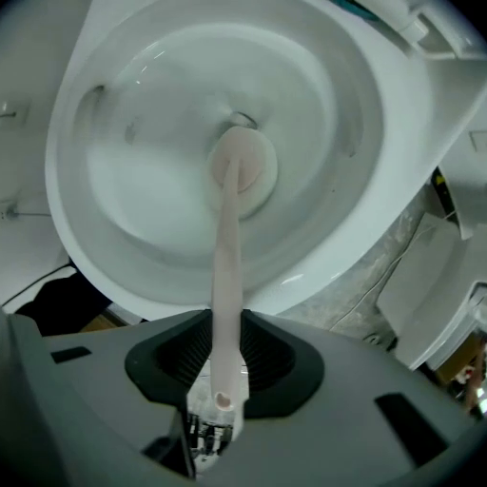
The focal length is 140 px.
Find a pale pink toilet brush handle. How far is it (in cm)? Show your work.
Pixel: (226, 293)
Endpoints: (212, 284), (241, 285)
Apparent size = √((241 - 212)² + (285 - 284)²) = 29 px
Actual size ≈ 2.2 cm
Depth = focal length × actual size / apparent size = 140 × 2.2 / 29 = 10.6 cm
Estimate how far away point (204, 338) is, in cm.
8.9
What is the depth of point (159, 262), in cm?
17.9
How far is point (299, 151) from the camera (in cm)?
14.9
